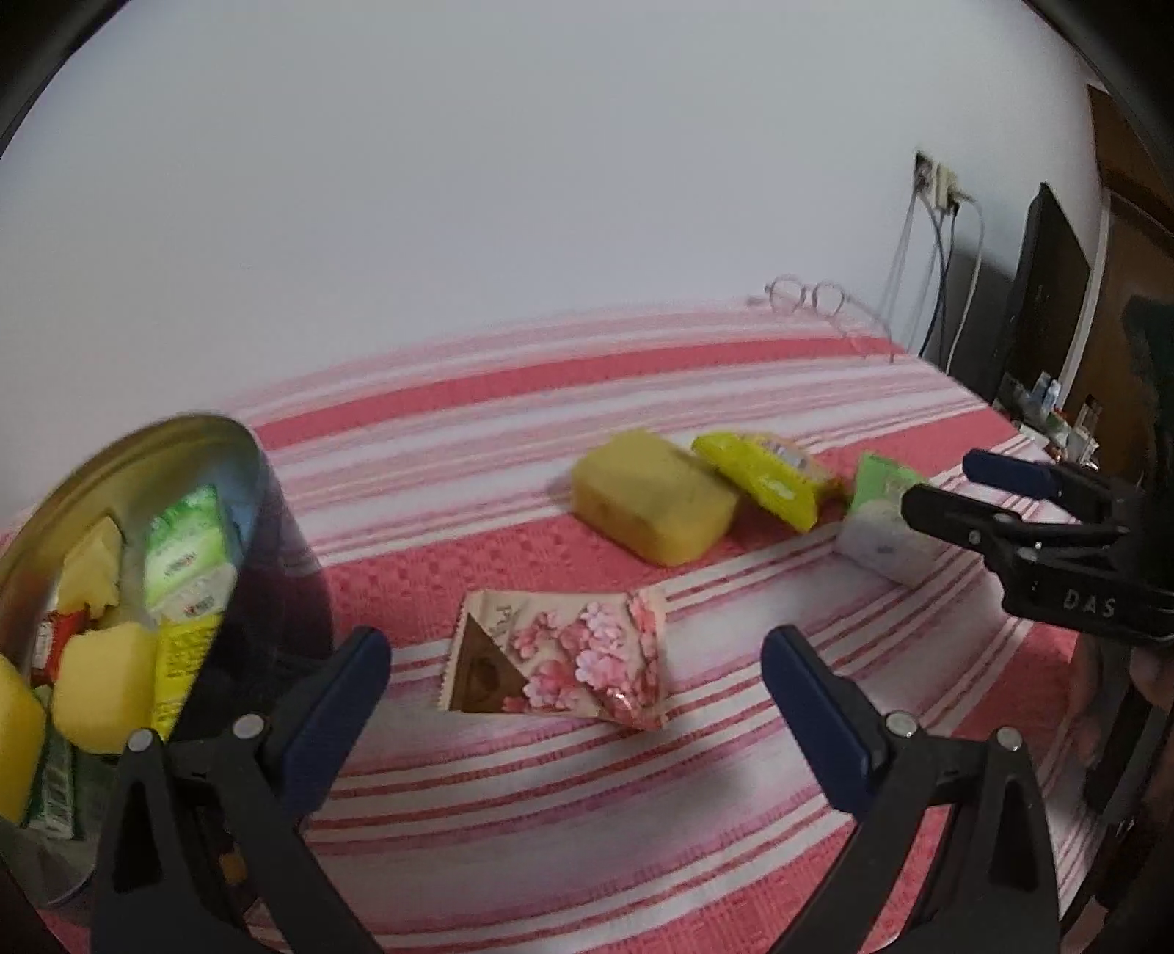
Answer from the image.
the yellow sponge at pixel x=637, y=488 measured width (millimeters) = 71
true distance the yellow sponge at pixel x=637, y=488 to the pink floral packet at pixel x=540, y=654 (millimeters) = 87
